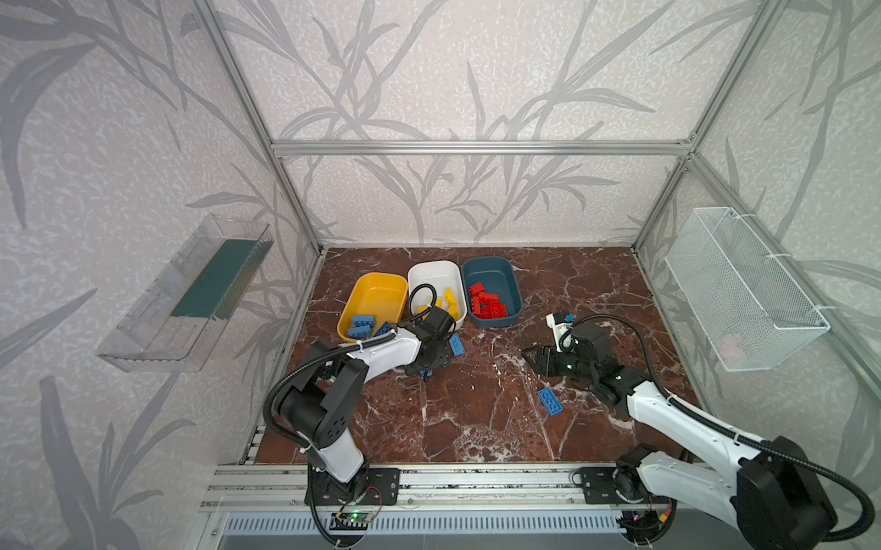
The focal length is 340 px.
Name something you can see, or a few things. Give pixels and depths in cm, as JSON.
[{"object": "blue lego", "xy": [546, 394], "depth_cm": 86.7}, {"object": "red lego cluster", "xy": [485, 305], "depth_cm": 103.8}, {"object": "dark teal plastic bin", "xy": [499, 274], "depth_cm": 113.6}]
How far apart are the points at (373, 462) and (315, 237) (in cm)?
78.7
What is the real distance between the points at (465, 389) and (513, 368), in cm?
14.5
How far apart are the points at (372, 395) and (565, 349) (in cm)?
50.9
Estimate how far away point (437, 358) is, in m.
0.85
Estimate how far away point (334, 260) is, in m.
1.20
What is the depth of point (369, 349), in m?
0.55
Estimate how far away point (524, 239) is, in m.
1.27
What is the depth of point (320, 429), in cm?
45.5
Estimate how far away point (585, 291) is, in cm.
110.6
